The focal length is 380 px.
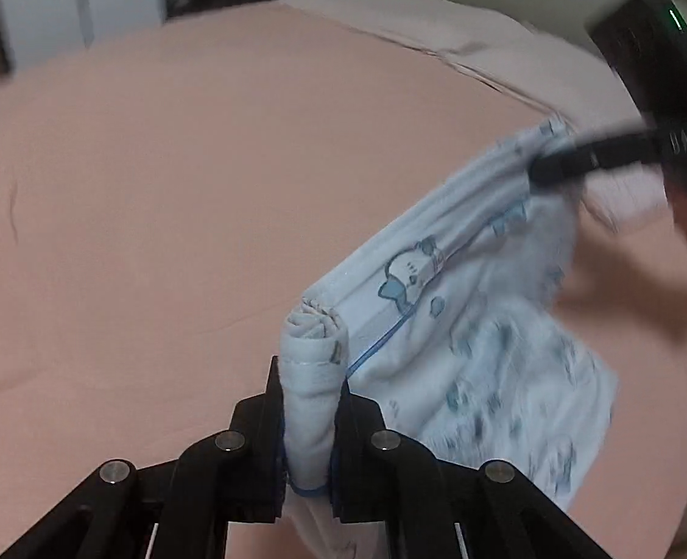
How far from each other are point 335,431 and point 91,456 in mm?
167

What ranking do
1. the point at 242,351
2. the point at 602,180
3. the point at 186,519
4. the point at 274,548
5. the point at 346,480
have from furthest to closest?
the point at 602,180
the point at 242,351
the point at 274,548
the point at 346,480
the point at 186,519

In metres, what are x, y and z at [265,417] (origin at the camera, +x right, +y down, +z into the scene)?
(-0.019, 0.034, 0.087)

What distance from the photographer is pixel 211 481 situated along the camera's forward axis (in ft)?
0.202

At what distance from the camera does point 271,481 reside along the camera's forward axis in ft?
0.230

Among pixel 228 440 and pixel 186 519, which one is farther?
pixel 228 440

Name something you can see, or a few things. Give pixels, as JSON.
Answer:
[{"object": "pink bed sheet", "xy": [164, 194]}]

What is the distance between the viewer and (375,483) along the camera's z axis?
0.072m

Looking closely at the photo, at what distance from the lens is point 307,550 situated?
0.152 metres

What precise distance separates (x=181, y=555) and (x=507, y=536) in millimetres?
55

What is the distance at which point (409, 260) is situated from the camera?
0.488 ft

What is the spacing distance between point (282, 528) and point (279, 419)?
4.62 inches

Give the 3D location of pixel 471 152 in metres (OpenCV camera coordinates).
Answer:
(0.147, -0.141, 0.387)

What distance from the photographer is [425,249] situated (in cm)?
15.1

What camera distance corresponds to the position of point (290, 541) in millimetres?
154

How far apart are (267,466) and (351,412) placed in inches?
1.08

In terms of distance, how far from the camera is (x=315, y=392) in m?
0.083

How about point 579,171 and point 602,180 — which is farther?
point 602,180
